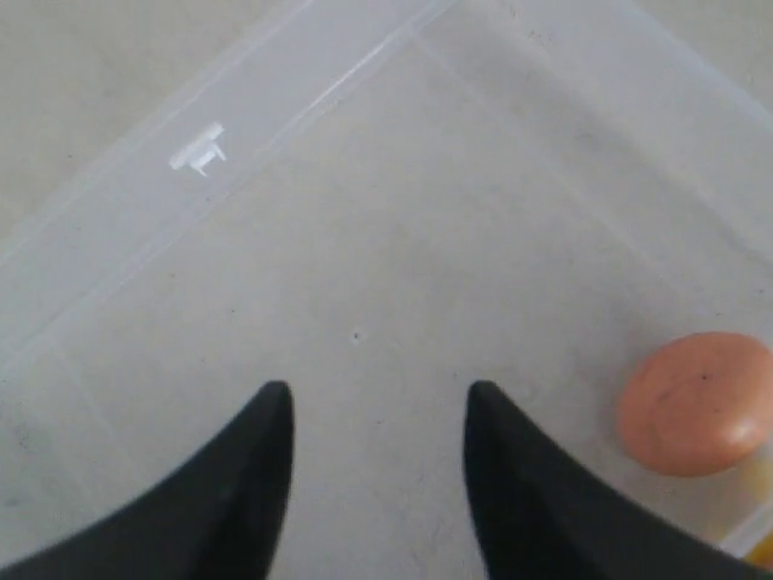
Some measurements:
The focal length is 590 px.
Teleop check — nudging the hand 3 centimetres forward, would it still be short of the egg at pixel (x=699, y=402)? True or false?
true
Is the gripper to the left of the egg at pixel (x=699, y=402) in the image? True or false?
true
